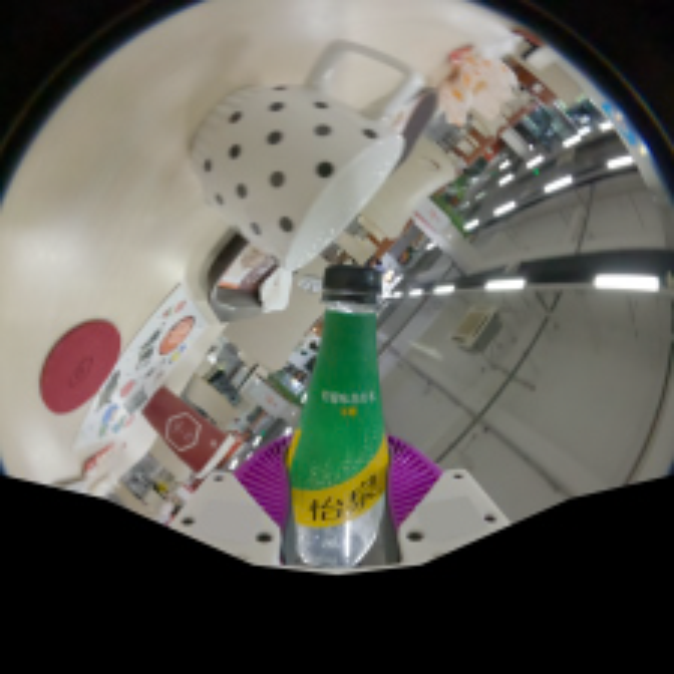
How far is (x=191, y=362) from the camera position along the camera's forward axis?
0.38m

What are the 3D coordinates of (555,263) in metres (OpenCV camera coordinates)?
(3.163, -1.055, 2.708)

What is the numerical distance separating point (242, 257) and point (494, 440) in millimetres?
3586

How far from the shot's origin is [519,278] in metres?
3.46

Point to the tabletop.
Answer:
(115,233)

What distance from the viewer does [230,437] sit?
1.105ft

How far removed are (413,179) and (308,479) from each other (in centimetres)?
77.2

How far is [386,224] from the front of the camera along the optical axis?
67.0 centimetres

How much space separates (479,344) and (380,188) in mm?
3783

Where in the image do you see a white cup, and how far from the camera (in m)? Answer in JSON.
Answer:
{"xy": [287, 151], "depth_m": 0.086}

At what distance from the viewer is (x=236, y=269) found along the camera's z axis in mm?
272

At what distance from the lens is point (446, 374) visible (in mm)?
4574

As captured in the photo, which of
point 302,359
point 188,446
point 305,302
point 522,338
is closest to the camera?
point 188,446

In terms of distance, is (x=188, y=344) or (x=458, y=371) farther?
(x=458, y=371)

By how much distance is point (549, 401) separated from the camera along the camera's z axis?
2.32 metres

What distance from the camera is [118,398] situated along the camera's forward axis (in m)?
0.20

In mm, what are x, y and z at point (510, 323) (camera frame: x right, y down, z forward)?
(2919, -206, 3788)

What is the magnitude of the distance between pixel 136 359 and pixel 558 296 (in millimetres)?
4603

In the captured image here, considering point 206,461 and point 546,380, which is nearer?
point 206,461
